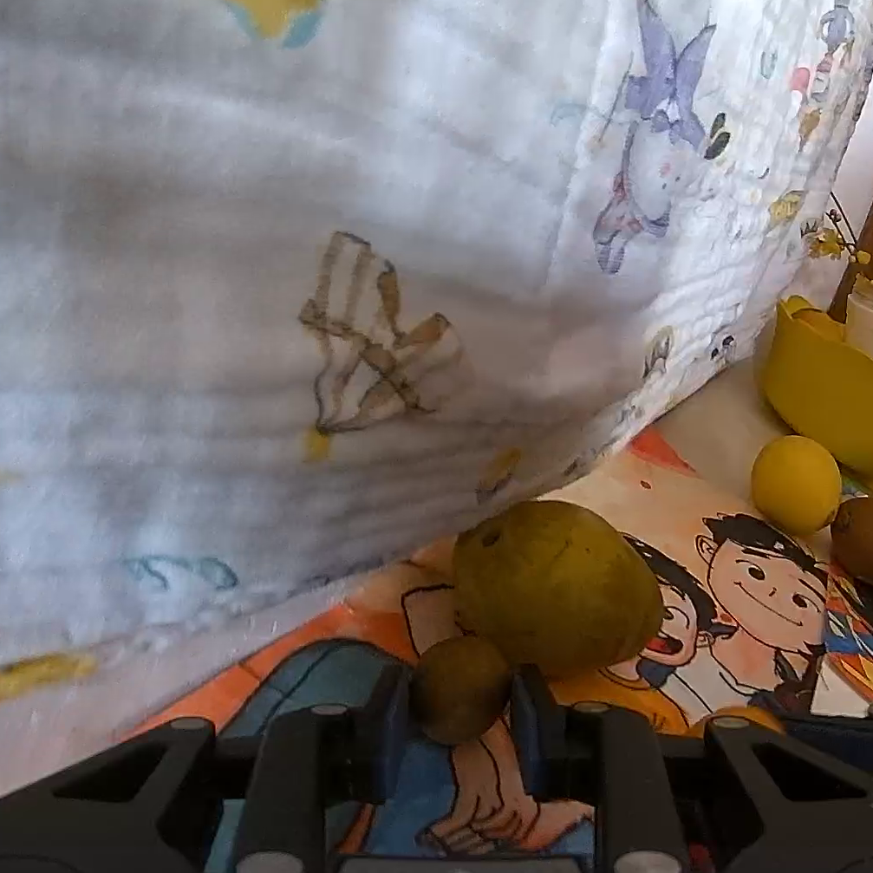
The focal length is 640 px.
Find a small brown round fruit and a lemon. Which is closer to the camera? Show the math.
Small brown round fruit: at (460, 688), depth ≈ 13.9 cm
Lemon: at (797, 482), depth ≈ 32.8 cm
Depths: 13.9 < 32.8
Answer: small brown round fruit
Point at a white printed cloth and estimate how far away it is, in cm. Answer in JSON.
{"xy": [281, 272], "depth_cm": 6.9}
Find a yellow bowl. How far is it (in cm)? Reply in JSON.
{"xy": [844, 411], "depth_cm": 43.9}
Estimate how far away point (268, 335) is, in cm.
7.4
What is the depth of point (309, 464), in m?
0.095
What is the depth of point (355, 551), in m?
0.132
